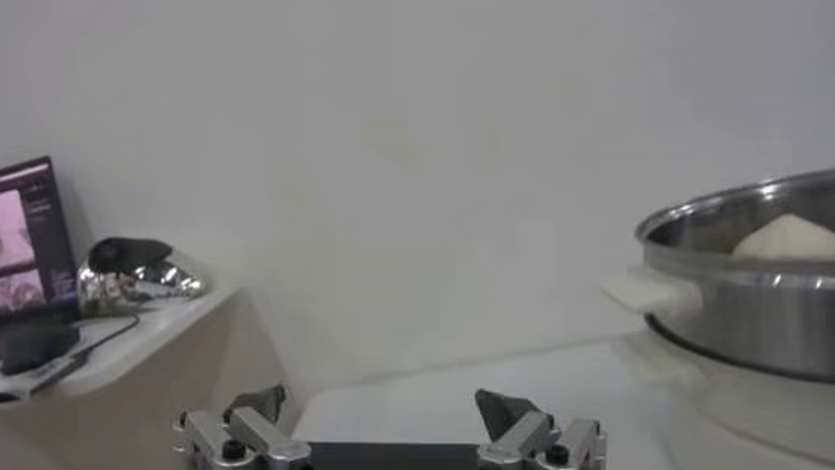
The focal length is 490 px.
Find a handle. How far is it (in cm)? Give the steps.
Pixel: (650, 293)
Edge pixels: (612, 280), (700, 309)
Size in the image = sqrt((700 - 612)^2 + (309 - 280)^2) = 93 px
Physical size ≈ 7.0 cm
Distance from the camera = focal length * physical size / size in the image = 490 * 7.0 / 93 = 36.9 cm
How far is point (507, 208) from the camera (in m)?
0.711
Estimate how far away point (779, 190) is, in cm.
45.9
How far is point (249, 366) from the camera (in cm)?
83.5
